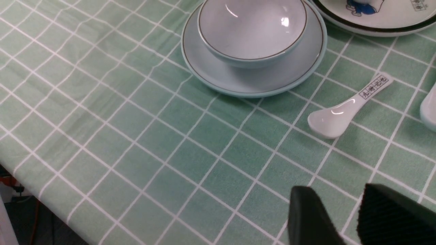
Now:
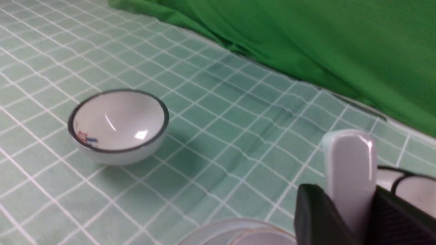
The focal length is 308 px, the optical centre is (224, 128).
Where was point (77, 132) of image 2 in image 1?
out of view
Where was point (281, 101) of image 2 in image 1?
out of view
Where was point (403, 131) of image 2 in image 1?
out of view
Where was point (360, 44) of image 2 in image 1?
out of view
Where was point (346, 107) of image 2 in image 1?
out of view
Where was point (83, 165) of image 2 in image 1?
out of view
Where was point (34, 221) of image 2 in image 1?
[104, 15]
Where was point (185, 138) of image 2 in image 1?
out of view
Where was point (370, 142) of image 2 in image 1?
out of view
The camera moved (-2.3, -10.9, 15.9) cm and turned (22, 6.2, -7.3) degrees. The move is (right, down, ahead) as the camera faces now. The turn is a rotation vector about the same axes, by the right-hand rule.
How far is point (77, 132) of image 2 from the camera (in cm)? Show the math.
Same point in image 1: out of view, so can't triangulate
Depth ≈ 35.4 cm
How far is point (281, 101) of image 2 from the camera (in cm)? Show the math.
Same point in image 1: out of view, so can't triangulate
Depth ≈ 49.7 cm
